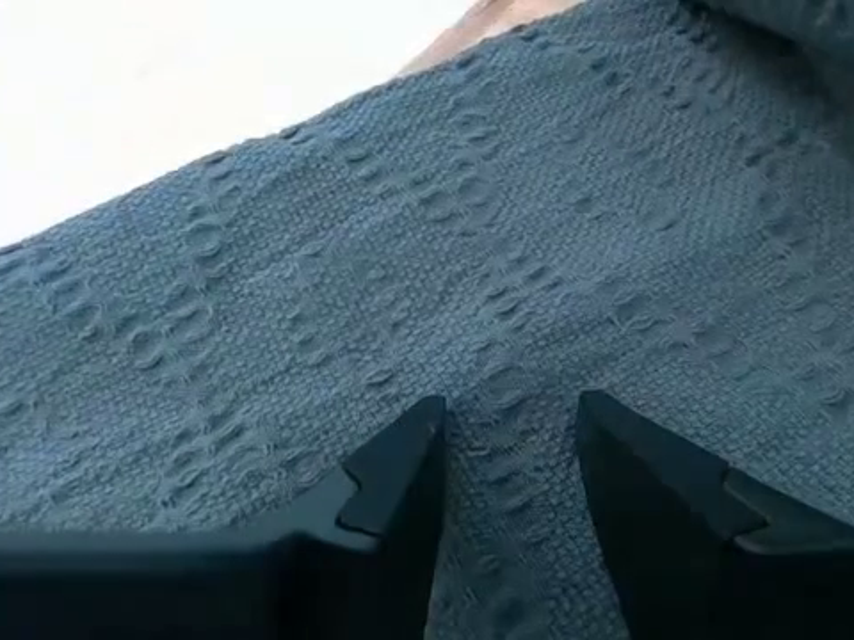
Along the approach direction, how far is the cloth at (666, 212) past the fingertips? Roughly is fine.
~0.03 meters

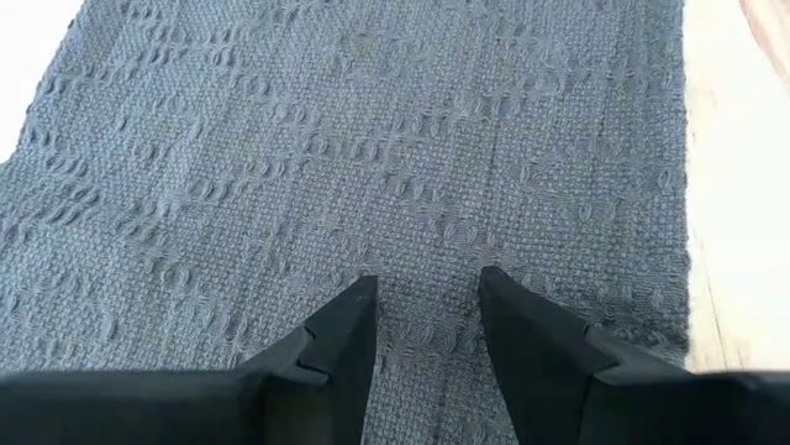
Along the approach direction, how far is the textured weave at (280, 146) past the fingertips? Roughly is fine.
~0.04 meters

